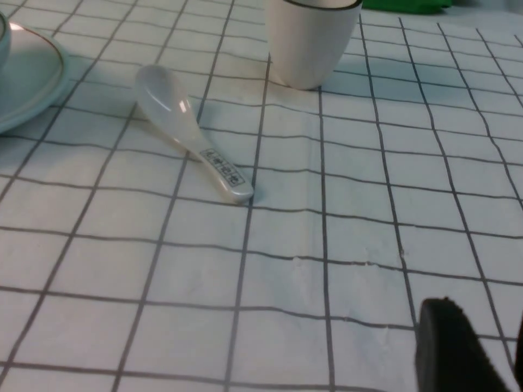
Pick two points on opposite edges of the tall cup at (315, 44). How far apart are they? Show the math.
Real size ≈ 6.5 cm
Edges: (268, 44), (347, 44)
Apparent size = 347 − 268 = 79 px
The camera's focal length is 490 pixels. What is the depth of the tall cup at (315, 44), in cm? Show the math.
Depth = focal length × real size ÷ apparent size = 490 × 6.5 ÷ 79 = 40.3 cm
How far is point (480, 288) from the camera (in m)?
0.28
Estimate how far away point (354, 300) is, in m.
0.27
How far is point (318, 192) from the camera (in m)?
0.33
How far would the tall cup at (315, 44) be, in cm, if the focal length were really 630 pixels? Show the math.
Depth = focal length × real size ÷ apparent size = 630 × 6.5 ÷ 79 = 51.8 cm
